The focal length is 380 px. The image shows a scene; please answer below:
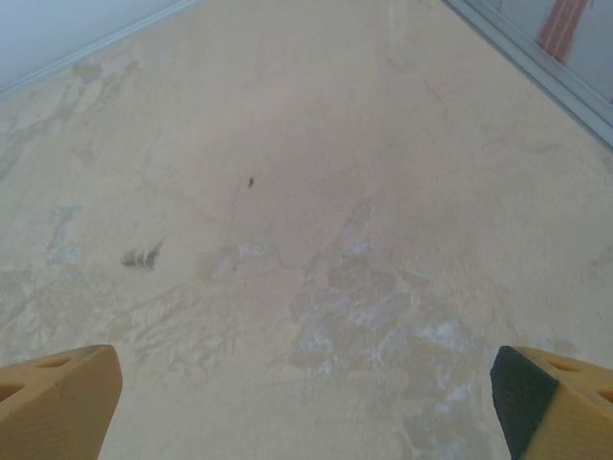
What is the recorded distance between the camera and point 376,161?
0.898 feet

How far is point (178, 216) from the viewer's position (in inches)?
11.38

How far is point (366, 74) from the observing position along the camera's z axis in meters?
0.313

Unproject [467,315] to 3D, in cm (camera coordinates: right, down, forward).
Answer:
(9.4, 5.1, 21.6)

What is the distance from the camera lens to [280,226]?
0.267 m

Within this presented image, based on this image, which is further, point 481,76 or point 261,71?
point 261,71

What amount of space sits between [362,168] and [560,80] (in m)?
0.169

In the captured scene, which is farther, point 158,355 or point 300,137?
point 300,137

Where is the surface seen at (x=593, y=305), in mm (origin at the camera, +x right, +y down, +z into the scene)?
(159, 43, 205)

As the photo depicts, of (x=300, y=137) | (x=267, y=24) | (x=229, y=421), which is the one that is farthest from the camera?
(x=267, y=24)

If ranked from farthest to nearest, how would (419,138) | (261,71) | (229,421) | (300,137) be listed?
(261,71) → (300,137) → (419,138) → (229,421)

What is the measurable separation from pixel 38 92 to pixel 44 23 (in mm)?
118

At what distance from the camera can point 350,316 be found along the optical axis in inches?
9.03

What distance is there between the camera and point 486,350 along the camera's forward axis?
20.6 cm

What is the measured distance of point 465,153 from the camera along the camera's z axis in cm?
26.2

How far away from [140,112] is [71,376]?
324mm

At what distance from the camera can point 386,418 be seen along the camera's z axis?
202 millimetres

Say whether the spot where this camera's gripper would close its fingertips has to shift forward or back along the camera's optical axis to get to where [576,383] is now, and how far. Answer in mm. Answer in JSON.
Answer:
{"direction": "back", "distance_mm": 22}

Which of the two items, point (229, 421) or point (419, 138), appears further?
point (419, 138)

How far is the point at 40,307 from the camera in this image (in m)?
0.279

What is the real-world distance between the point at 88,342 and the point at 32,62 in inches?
16.32

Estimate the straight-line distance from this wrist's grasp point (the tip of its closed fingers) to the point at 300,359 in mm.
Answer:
138

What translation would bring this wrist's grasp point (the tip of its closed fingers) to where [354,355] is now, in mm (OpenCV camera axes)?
(29, 40, 126)

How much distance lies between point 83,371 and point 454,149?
0.836 feet

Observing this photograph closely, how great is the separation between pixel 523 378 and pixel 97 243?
0.299m

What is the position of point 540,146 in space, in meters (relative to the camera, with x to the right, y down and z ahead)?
(0.160, -0.055, 0.253)

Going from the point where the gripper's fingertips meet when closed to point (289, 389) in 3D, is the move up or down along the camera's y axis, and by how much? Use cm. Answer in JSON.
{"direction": "down", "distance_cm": 6.0}
